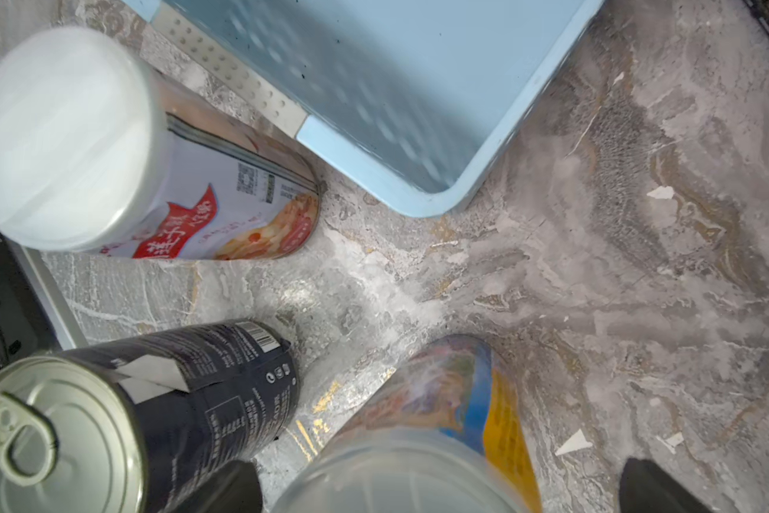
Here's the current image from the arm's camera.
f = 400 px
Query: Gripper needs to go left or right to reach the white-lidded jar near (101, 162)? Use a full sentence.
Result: From the hand's current position, the white-lidded jar near (101, 162) is to the left.
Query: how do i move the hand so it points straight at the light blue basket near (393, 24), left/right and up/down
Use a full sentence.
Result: Aiming the tool tip at the light blue basket near (393, 24) without moving forward requires 32 millimetres left and 97 millimetres up.
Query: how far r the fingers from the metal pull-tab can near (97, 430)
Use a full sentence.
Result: The straight-line distance between the gripper tips and the metal pull-tab can near (97, 430) is 123 millimetres.
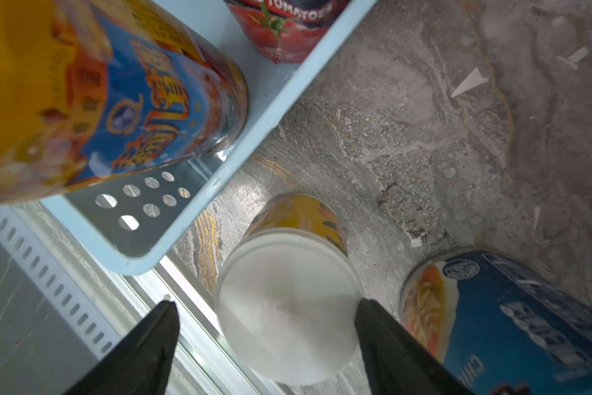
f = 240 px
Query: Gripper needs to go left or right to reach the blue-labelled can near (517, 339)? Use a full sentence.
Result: From the hand's current position, the blue-labelled can near (517, 339) is to the right.
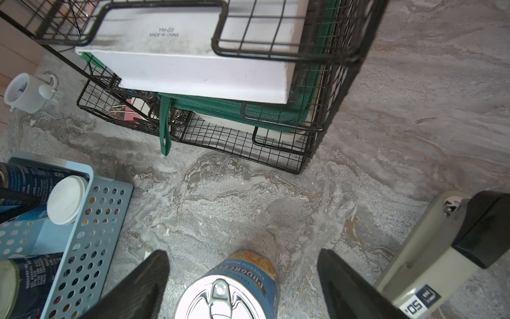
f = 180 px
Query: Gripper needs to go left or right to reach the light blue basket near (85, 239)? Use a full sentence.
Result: From the hand's current position, the light blue basket near (85, 239) is to the left.
